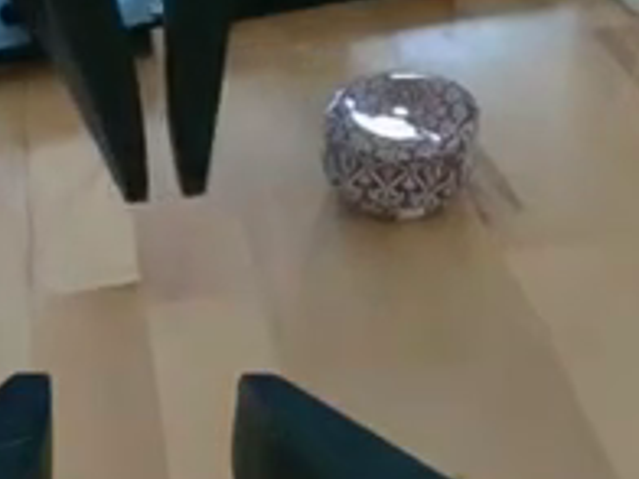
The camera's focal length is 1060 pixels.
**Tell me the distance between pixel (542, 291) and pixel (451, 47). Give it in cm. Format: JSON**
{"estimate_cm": 16.9}

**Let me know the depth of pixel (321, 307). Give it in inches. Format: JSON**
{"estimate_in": 16.7}

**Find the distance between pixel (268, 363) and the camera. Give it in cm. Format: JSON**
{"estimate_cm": 40.3}

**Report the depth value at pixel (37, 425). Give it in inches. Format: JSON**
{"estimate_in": 3.5}

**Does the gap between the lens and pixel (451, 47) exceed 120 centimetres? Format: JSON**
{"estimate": false}

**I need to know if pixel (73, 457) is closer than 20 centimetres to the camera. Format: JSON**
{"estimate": false}

